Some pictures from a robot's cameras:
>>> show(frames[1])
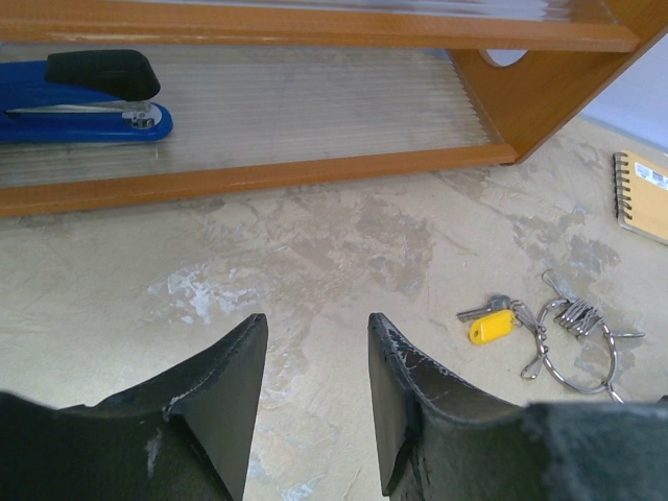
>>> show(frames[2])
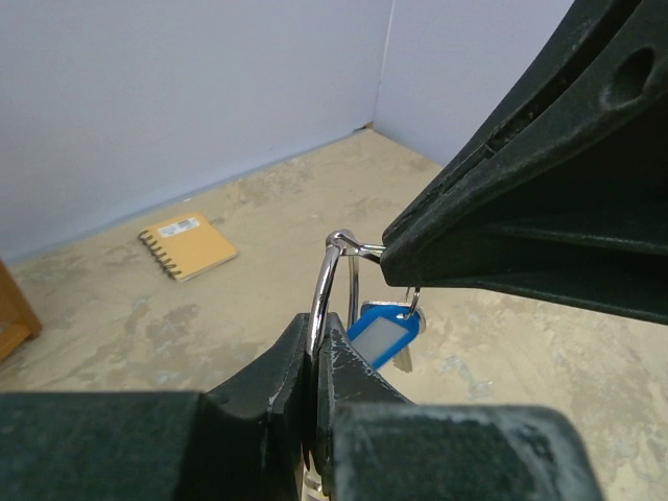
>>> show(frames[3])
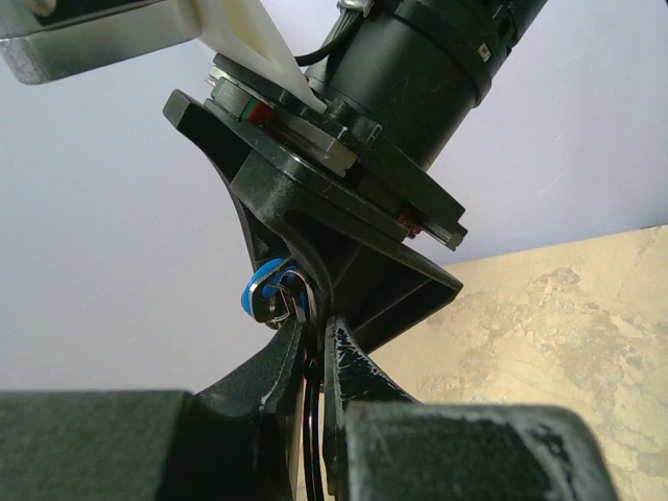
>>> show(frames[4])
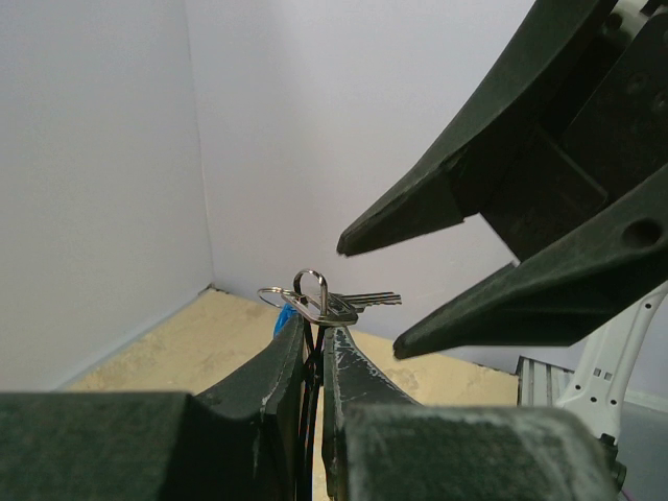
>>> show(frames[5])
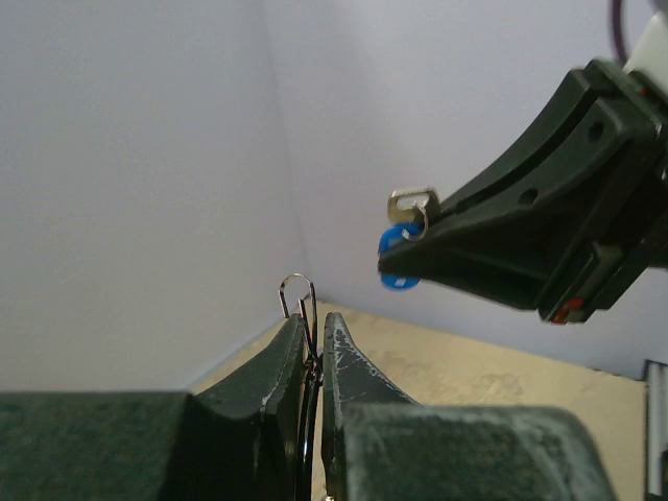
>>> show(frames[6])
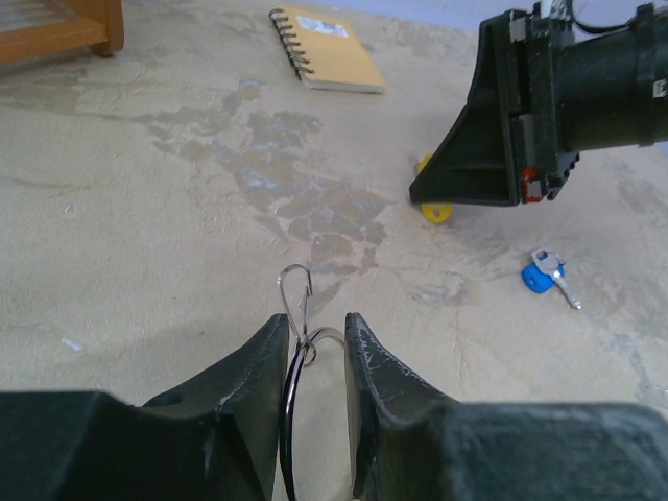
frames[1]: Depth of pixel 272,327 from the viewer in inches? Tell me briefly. The image puts pixel 272,327 at a depth of 12 in.
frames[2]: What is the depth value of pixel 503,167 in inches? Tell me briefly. The depth of pixel 503,167 is 3 in.
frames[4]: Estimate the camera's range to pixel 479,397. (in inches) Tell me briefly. Along the camera's viewing axis, pixel 479,397 is 27 in out.
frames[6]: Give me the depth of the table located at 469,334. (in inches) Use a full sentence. The table located at 469,334 has a depth from the camera of 10 in.
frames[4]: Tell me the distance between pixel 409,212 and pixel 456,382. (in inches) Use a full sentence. A string stretched from pixel 409,212 to pixel 456,382 would measure 25 in.
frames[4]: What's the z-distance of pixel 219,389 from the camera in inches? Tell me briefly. The distance between the lens and pixel 219,389 is 3 in.
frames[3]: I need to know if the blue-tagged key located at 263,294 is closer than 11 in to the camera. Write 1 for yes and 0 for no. 1
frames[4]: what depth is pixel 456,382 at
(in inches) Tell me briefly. The distance between the lens and pixel 456,382 is 29 in.
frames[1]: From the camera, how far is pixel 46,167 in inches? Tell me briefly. The camera is separated from pixel 46,167 by 12 in.
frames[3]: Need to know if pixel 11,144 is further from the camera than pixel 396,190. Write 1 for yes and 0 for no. 1
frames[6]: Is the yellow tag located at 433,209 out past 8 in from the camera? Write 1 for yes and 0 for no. 1
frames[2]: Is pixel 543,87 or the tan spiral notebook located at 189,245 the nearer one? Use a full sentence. Checking pixel 543,87 against the tan spiral notebook located at 189,245, the one with less depth is pixel 543,87.
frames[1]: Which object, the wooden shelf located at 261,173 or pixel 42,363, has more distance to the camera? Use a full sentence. Given the wooden shelf located at 261,173 and pixel 42,363, the farther one from the lens is the wooden shelf located at 261,173.
